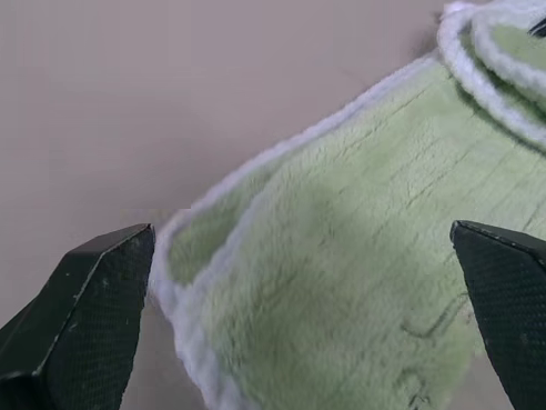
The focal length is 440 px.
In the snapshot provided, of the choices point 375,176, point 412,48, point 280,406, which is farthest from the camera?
point 412,48

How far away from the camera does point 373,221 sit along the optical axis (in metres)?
0.158

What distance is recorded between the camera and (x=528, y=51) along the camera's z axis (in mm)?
206

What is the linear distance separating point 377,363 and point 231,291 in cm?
4.8

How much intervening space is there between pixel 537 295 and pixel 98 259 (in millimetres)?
74

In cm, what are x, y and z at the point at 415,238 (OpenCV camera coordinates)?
(5.1, 1.2, 15.8)

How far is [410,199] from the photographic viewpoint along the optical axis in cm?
16.8

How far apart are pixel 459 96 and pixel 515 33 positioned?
0.049 metres

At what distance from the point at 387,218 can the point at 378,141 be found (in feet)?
0.119

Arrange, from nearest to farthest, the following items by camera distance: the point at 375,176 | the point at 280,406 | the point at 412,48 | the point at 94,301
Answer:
the point at 94,301, the point at 280,406, the point at 375,176, the point at 412,48

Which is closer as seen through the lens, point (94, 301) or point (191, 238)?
point (94, 301)

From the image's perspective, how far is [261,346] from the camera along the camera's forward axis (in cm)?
12.5

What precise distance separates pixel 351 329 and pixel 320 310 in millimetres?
11

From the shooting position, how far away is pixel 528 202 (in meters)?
0.178

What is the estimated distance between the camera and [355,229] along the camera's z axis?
0.155m

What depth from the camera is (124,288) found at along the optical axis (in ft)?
0.278

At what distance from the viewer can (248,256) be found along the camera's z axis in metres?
0.137

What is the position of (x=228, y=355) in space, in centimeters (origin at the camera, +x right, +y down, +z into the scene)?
(-1.2, 4.0, 11.8)

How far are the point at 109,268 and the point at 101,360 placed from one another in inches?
0.60

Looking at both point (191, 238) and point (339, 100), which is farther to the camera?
point (339, 100)

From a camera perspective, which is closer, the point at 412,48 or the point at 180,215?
the point at 180,215

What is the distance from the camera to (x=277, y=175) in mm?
159

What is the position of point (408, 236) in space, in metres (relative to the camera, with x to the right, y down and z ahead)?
(0.049, 0.011, 0.158)
